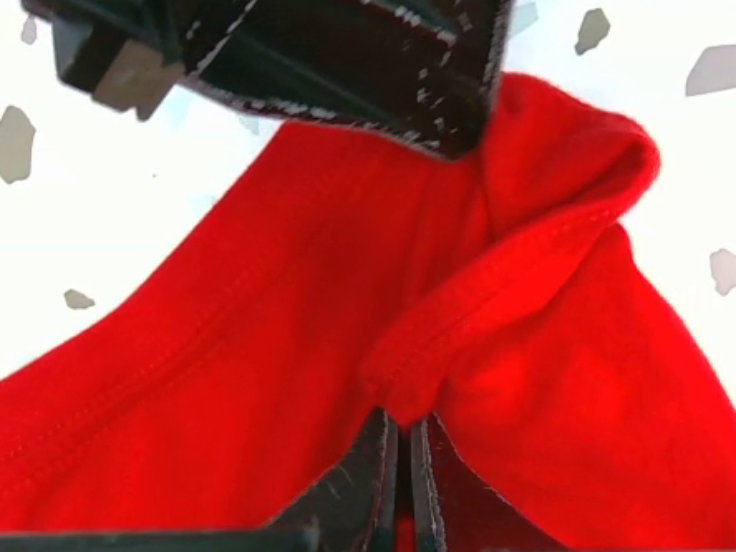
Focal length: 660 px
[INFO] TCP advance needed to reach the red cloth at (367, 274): 1.3 in.
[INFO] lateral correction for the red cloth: 0.4 in to the left.
